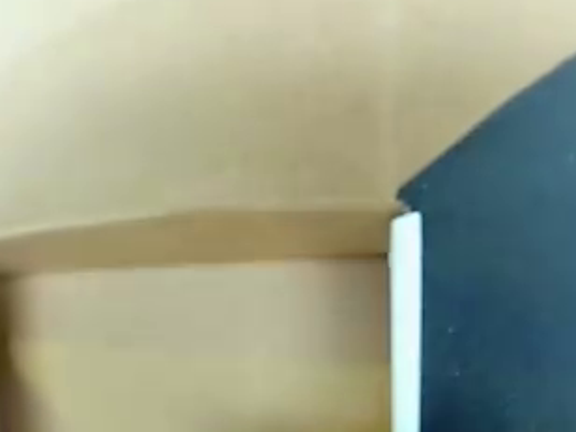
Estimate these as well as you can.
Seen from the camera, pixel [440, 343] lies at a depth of 99 millimeters.
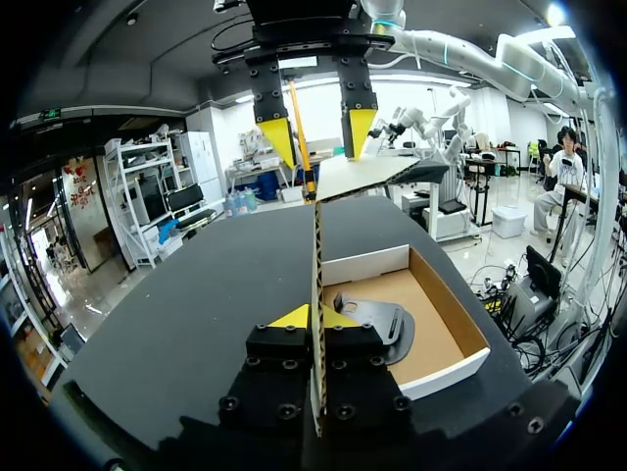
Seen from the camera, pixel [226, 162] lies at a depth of 4424 millimeters.
